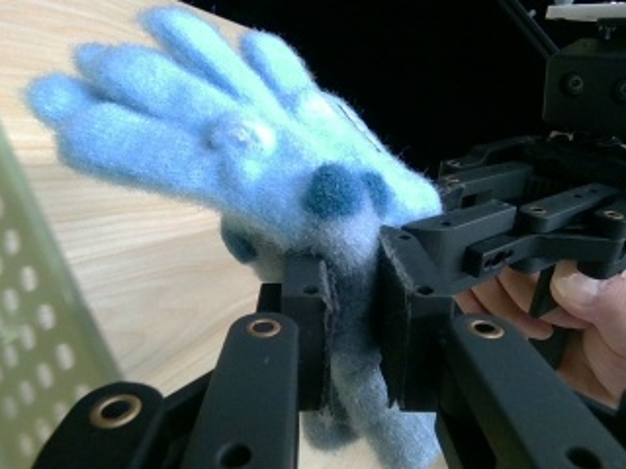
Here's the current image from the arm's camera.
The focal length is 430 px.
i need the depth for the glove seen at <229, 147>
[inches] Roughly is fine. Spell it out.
Three inches.
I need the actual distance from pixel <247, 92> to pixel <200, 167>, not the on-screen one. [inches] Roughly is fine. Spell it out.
One inch.
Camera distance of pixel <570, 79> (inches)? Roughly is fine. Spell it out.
Seven inches.
